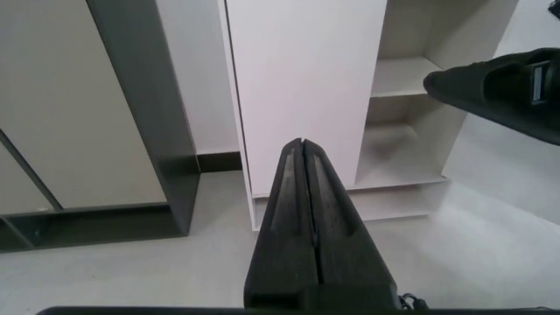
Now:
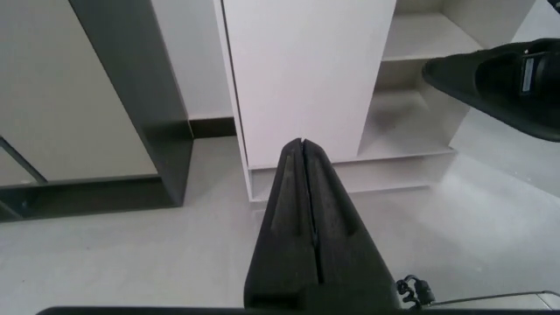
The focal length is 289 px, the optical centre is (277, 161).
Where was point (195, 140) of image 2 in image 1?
[202, 174]
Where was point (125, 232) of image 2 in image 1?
[131, 260]
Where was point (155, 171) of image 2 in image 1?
[164, 199]
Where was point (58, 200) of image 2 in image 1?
[69, 230]
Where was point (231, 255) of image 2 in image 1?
[234, 283]
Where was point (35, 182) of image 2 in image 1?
[52, 209]
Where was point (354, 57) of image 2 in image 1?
[346, 92]
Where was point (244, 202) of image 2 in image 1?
[247, 231]
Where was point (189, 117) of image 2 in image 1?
[197, 152]
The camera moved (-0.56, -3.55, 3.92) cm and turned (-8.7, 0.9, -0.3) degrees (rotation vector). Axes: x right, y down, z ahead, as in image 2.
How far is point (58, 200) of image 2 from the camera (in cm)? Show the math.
Match in image 1: (69, 230)
Lens distortion: small
With the camera's turn undone = (69, 230) rotated by (8.7, -0.9, 0.3) degrees = (67, 184)
Shift in y = 184 − 200 = -16 px
Pixels from centre = 184 − 161 = 23 px
Depth = (focal length × move down − pixels from centre × move ahead) / shift = (289 × (-3.55) − 23 × 3.92) / (-16) = (-1025.95 − 90.16) / (-16) = -1116.11 / (-16) = 69.8 cm
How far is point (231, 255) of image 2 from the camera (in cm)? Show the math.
Match in image 1: (234, 283)
Lens distortion: small
With the camera's turn undone = (234, 283) rotated by (8.7, -0.9, 0.3) degrees = (231, 234)
Shift in y = 234 − 255 = -21 px
Pixels from centre = 234 − 161 = 73 px
Depth = (focal length × move down − pixels from centre × move ahead) / shift = (289 × (-3.55) − 73 × 3.92) / (-21) = (-1025.95 − 286.16) / (-21) = -1312.11 / (-21) = 62.5 cm
